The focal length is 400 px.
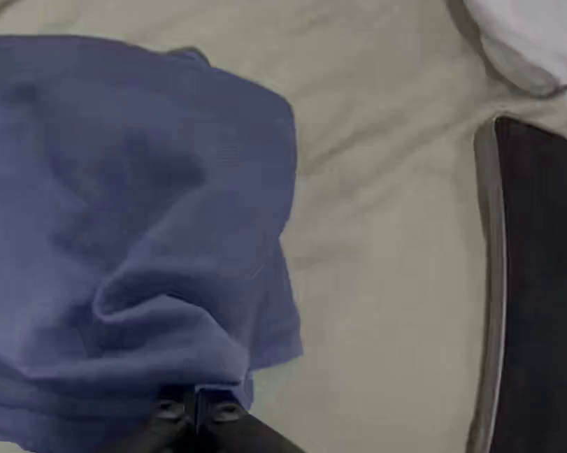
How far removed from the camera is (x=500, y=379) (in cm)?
13.4

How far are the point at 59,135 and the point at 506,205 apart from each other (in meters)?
0.19

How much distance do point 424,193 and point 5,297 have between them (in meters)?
0.17

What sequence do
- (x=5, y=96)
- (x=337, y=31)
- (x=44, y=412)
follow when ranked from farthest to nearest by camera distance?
(x=337, y=31)
(x=5, y=96)
(x=44, y=412)

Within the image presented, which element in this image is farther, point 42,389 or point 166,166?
point 166,166

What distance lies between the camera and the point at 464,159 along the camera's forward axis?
17.1 cm

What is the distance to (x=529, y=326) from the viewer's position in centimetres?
14.2

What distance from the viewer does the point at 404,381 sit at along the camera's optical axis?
0.13 metres

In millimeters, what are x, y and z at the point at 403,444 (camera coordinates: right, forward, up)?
(46, 126, -76)

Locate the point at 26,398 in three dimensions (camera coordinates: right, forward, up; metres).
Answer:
(-0.081, 0.104, -0.059)

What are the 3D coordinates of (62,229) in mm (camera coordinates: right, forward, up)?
(-80, 129, -2)

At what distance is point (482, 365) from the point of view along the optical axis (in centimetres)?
14.0

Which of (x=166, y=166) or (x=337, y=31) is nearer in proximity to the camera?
(x=166, y=166)

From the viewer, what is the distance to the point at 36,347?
0.11 meters

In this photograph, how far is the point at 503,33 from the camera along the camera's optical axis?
0.19m

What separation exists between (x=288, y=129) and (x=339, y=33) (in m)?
0.07

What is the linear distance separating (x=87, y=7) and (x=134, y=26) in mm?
34

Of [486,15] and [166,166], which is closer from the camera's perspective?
[166,166]

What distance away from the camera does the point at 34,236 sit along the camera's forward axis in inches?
4.90

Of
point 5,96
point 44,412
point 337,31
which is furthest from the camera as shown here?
point 337,31

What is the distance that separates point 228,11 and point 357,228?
4.93 inches

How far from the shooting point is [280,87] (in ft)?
0.55

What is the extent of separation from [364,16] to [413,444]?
20.0cm
